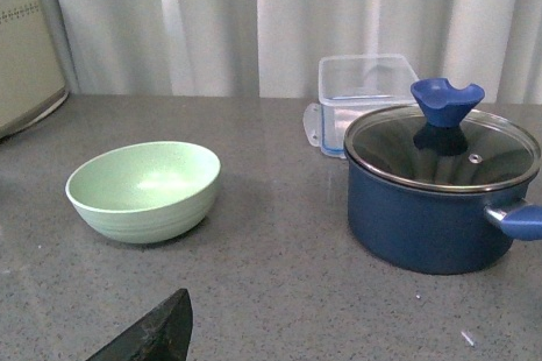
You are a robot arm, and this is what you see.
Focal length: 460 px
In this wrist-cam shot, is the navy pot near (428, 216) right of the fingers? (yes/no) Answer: Yes
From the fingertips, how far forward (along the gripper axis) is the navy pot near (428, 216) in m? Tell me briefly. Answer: Close to 0.23 meters.
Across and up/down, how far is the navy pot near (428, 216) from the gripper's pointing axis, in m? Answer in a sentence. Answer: You'd move 0.06 meters to the right and 0.12 meters down.
